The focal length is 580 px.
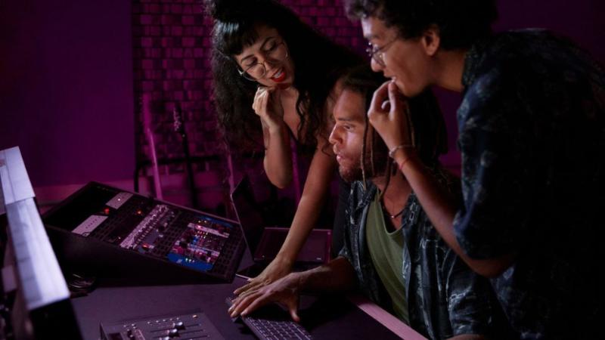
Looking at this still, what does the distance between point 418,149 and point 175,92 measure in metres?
3.10

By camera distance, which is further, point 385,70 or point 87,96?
point 87,96

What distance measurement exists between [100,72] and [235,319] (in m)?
3.24

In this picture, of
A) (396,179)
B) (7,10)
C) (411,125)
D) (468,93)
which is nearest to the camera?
(468,93)

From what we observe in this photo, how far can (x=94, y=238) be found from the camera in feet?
5.08

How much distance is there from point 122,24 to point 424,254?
11.0ft

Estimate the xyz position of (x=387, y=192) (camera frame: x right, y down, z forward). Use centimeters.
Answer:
(24, 6, 164)

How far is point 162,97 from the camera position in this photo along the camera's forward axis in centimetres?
433

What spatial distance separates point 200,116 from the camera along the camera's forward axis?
4.46 meters

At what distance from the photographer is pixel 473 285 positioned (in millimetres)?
1290

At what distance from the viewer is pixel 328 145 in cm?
198

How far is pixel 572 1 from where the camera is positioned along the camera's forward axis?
5215mm

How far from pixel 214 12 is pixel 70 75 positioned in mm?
2630

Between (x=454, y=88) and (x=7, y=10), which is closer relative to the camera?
(x=454, y=88)

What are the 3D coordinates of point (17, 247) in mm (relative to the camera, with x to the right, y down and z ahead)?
(-366, 100, 744)

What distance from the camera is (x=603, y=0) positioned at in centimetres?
531

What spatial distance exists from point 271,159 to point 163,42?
7.76ft

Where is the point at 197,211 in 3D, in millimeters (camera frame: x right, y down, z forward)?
(-357, 143, 1974)

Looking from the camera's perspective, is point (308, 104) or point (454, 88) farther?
point (308, 104)

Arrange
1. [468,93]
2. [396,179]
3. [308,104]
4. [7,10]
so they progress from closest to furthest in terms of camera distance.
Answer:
[468,93], [396,179], [308,104], [7,10]

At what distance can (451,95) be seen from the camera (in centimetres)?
500

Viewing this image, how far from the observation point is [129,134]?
430cm

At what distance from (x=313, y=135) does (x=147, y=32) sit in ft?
8.57
